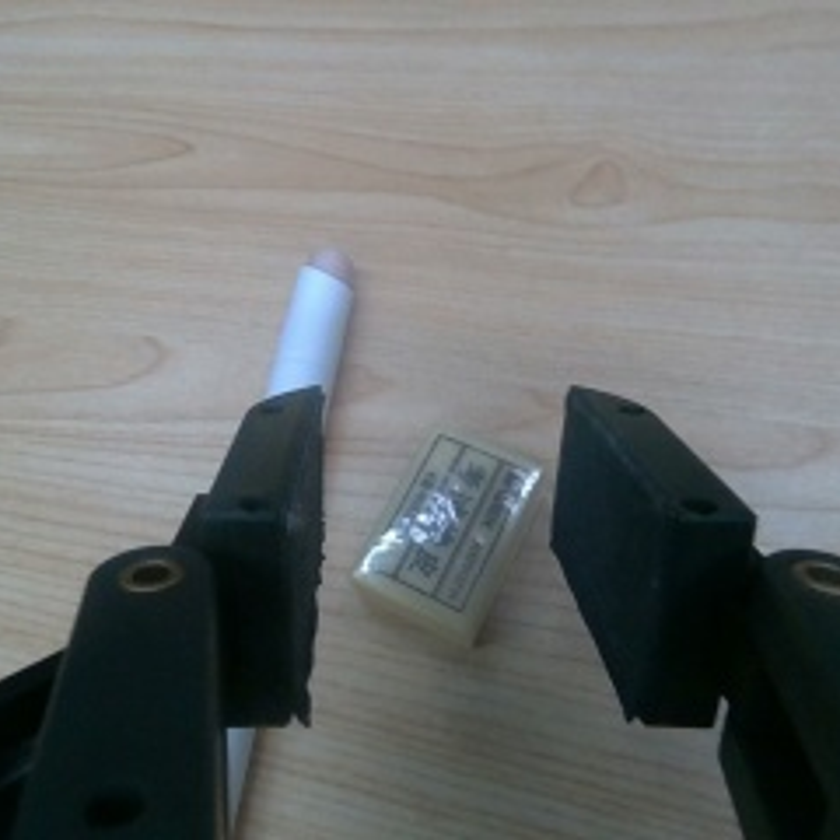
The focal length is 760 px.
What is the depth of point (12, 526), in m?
0.155
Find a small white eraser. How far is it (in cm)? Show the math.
Pixel: (449, 537)
Opposite edges: (409, 618), (493, 449)
Apparent span = sqrt((493 - 409)**2 + (618 - 449)**2) = 189 px
Actual span ~ 3.2 cm
Depth = focal length * actual span / apparent span = 760 * 3.2 / 189 = 12.9 cm
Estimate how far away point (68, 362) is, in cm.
17.3
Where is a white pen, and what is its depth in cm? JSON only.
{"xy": [309, 344], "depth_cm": 15.1}
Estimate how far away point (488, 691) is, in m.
0.126
